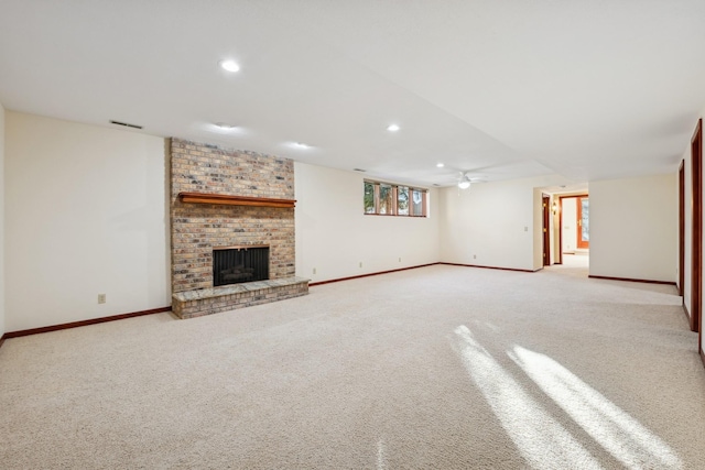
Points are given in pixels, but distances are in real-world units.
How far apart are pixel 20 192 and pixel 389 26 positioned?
4370 mm

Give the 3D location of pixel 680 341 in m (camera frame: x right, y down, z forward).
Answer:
(3.22, 1.05, 3.11)

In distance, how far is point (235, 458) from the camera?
1598mm

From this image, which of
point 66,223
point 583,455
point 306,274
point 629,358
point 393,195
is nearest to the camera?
point 583,455

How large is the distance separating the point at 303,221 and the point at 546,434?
5.12 metres

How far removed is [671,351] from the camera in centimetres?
288

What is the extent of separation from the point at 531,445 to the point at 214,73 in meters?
3.36

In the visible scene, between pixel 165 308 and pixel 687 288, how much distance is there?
7259 millimetres

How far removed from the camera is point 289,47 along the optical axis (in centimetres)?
224

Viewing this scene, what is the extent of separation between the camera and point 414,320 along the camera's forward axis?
3938mm

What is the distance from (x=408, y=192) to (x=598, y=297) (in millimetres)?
5130

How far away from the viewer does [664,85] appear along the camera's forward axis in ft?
7.82

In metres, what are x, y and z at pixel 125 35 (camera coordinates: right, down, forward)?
(-1.51, -1.33, 2.11)

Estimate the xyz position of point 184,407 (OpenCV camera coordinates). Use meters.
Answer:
(-1.10, 1.13, 2.07)

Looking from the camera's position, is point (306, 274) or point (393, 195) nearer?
point (306, 274)

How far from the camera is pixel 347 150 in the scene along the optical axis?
17.1 ft

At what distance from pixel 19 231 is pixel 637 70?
19.4ft

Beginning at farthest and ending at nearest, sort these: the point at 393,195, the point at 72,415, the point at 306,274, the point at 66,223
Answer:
1. the point at 393,195
2. the point at 306,274
3. the point at 66,223
4. the point at 72,415

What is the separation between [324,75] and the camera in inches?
105

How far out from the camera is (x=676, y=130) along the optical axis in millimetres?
3465

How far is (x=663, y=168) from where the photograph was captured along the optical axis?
18.8ft

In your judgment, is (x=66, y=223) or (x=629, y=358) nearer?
(x=629, y=358)

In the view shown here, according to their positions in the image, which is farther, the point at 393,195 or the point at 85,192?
the point at 393,195
